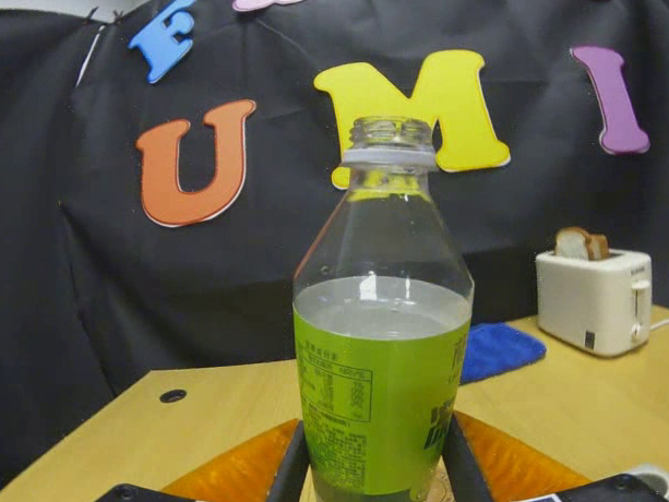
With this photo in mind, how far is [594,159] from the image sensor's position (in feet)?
1.88

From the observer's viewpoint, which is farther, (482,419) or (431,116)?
(431,116)

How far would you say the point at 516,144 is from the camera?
1.904ft

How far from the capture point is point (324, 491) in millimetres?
110

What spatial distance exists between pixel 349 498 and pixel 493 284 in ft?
1.89

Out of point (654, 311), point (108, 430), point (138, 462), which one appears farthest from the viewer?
point (654, 311)

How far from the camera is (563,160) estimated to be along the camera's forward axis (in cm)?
57.3

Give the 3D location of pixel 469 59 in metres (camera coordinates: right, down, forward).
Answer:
(0.262, -0.458, 0.581)

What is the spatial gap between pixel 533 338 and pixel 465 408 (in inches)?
8.21

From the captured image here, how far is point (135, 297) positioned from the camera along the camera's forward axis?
673 mm

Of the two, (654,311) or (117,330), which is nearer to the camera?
(654,311)

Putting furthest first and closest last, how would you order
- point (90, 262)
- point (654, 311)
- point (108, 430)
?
point (90, 262)
point (654, 311)
point (108, 430)

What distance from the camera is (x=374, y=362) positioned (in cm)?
9.1

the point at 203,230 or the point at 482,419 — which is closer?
the point at 482,419

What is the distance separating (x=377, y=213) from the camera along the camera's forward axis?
0.342 feet

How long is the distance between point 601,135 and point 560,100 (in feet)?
0.42

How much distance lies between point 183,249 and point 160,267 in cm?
6.9

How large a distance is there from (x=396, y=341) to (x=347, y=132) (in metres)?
0.60

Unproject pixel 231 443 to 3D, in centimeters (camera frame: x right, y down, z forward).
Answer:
(-13.3, 26.2, 35.4)

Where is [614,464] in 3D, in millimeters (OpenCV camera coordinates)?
(238, 205, 170)

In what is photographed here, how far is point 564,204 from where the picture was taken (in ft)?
1.91

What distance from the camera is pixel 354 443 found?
0.10m

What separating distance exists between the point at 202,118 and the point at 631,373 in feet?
3.03
